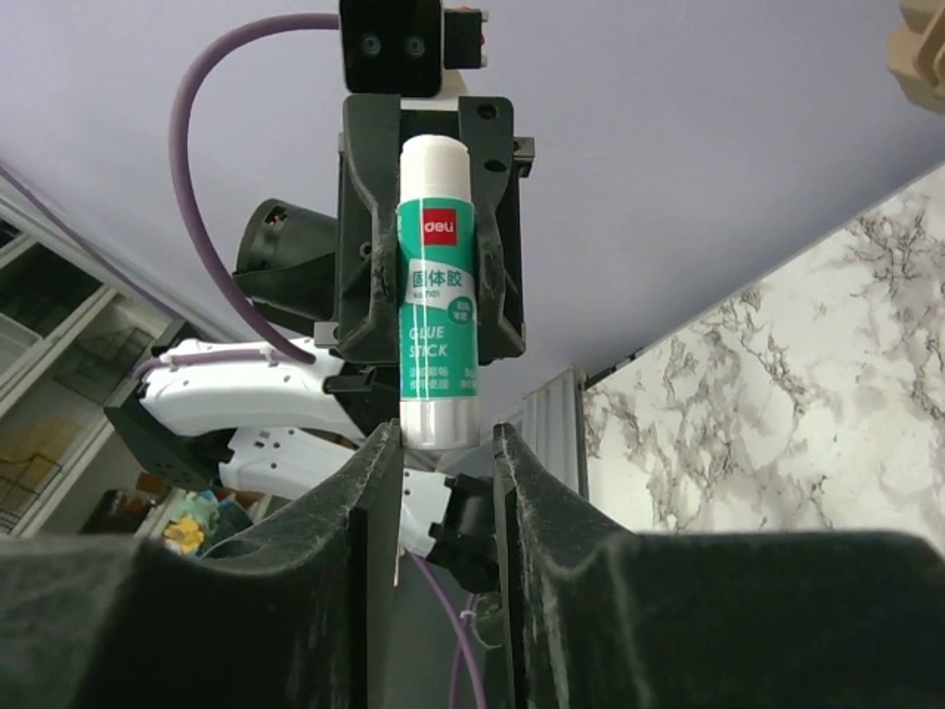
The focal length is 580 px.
- fingertips to the glue stick at (434, 213) (inches): 2.2
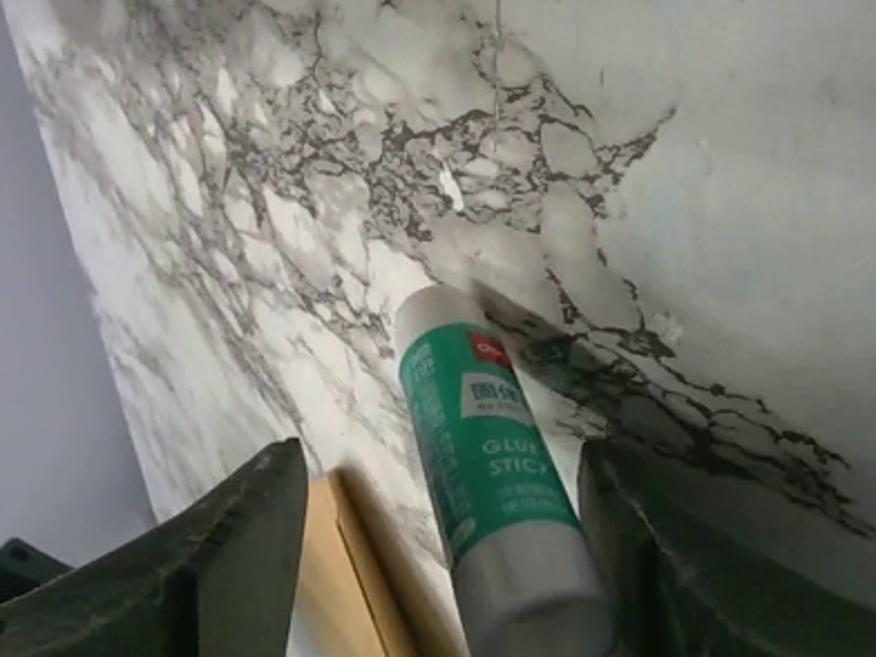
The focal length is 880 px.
- fingertips to the green-and-white glue stick at (537, 611) (inches): 1.9
